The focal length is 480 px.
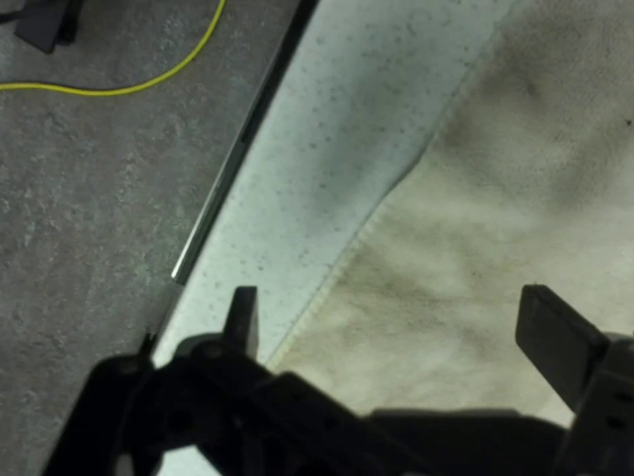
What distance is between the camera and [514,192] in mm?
197

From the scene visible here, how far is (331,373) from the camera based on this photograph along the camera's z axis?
0.785ft

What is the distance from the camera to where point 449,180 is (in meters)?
0.195

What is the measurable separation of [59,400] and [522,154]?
129.4cm

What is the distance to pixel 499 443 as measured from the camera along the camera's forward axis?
9.0 cm

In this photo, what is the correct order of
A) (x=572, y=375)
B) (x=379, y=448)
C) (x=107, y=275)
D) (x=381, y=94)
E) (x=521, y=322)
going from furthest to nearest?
(x=107, y=275), (x=381, y=94), (x=521, y=322), (x=572, y=375), (x=379, y=448)

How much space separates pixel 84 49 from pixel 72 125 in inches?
5.65

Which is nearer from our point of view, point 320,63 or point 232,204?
point 320,63

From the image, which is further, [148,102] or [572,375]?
[148,102]

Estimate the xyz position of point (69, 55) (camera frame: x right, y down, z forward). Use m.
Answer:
(-0.461, -0.339, 0.879)

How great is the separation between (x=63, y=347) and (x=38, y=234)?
29.2 centimetres

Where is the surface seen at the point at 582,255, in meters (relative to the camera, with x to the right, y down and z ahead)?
(0.108, 0.007, 0.204)

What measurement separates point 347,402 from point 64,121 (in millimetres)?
888

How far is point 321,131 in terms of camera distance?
0.186 metres

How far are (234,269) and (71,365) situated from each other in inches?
43.98

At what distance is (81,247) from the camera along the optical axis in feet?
3.318

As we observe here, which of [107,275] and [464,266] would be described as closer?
[464,266]

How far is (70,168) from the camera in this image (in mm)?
943

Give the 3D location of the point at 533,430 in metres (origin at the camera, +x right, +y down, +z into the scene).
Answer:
(0.041, 0.036, 0.093)

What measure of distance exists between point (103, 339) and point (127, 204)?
35.2 cm

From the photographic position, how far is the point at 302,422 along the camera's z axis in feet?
0.278

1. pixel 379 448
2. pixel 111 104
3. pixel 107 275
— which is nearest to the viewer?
pixel 379 448

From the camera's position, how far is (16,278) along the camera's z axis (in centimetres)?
103.2
